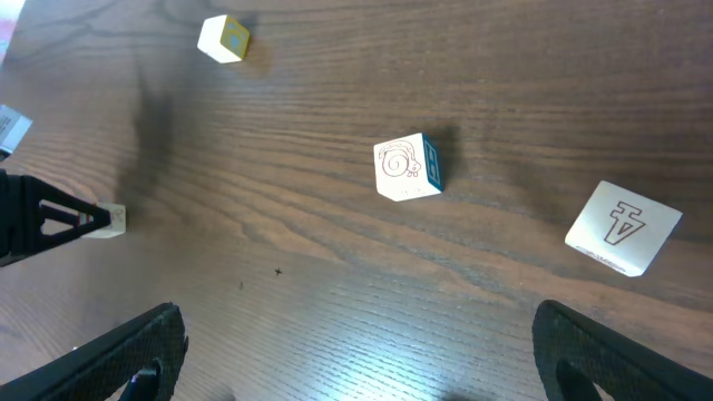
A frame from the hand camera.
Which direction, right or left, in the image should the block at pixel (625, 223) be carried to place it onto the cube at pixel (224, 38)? Left.
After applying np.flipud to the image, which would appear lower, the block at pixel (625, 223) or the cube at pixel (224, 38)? The cube.
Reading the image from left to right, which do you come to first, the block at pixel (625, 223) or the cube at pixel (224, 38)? The cube.
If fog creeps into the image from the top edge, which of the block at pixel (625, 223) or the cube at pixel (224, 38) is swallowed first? The cube.
